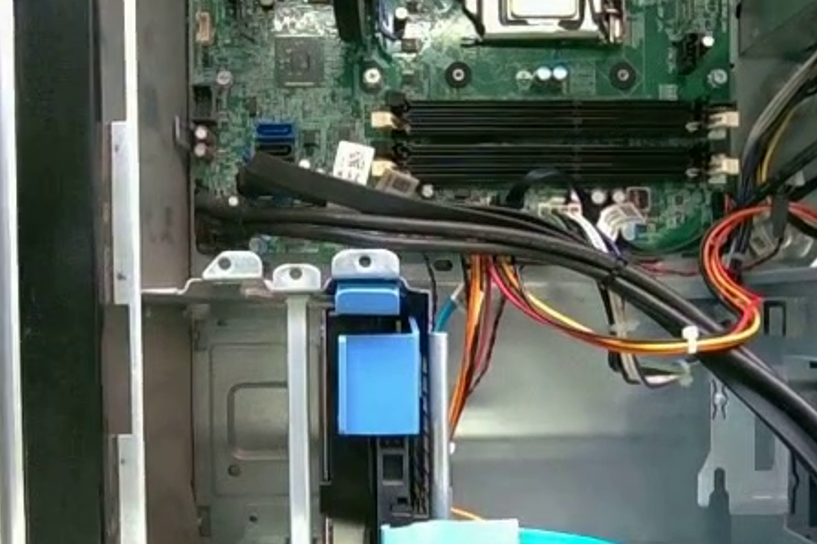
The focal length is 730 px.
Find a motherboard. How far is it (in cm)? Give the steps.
Location: (447, 41)
Edge pixels: (193, 68), (729, 68)
Size in the image = 729 - 193 = 536 px
Real size: about 24.4 cm
Distance = focal length * real size / size in the image = 730 * 24.4 / 536 = 33.2 cm
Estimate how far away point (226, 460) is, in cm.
34.2
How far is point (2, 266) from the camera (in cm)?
34.1
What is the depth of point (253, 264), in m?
0.185
